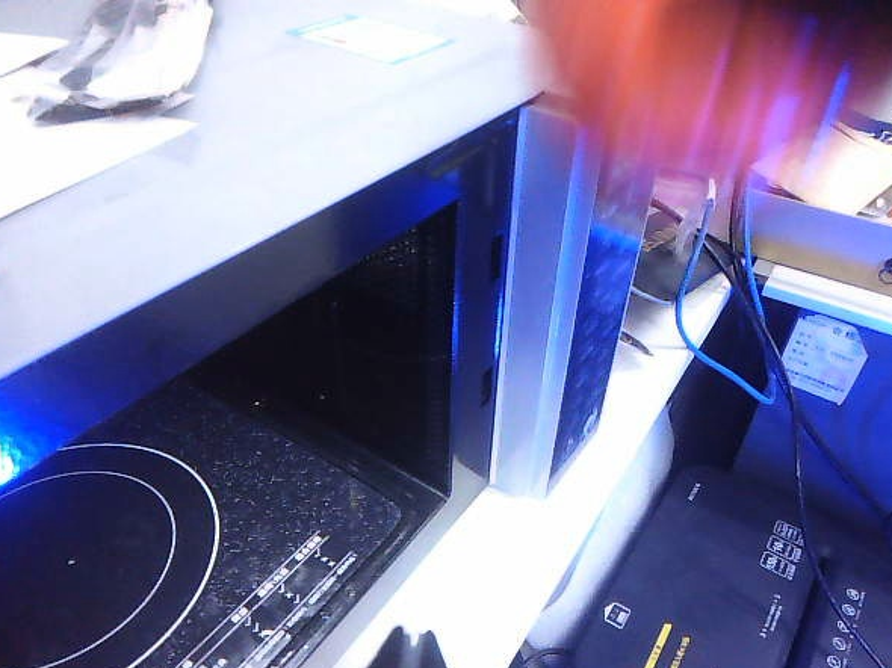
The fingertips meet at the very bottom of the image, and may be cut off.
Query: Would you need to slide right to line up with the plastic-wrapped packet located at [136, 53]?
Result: Nope
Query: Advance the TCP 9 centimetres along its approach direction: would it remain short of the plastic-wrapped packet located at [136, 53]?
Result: Yep
